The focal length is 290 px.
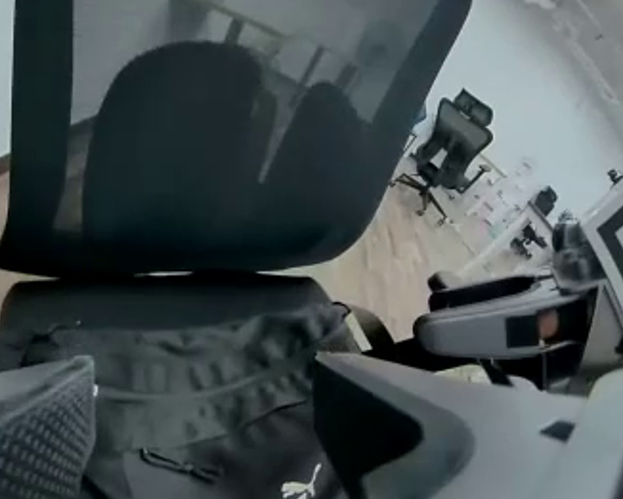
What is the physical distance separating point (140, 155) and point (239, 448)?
282mm

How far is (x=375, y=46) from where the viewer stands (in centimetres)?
28.2

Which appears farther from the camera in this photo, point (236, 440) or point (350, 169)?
point (350, 169)

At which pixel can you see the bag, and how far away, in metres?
(207, 471), 0.214 metres

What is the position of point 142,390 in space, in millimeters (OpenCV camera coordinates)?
(-145, 137, 222)

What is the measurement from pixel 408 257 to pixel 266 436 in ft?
6.17

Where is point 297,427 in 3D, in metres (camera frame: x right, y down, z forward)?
(-0.005, 0.178, 0.277)

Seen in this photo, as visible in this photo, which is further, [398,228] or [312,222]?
[398,228]

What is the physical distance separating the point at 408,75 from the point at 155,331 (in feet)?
1.40

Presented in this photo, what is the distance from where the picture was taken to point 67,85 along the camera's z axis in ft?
0.44

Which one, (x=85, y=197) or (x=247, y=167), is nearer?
(x=85, y=197)

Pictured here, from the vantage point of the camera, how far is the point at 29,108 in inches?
4.80

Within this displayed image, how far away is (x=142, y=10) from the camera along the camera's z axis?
0.14m

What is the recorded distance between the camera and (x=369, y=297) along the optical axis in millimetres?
1492

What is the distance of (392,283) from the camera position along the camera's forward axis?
5.556ft

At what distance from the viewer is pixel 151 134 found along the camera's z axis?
0.20 metres

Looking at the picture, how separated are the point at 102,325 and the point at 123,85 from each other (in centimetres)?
24.3

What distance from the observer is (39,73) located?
11.4 centimetres
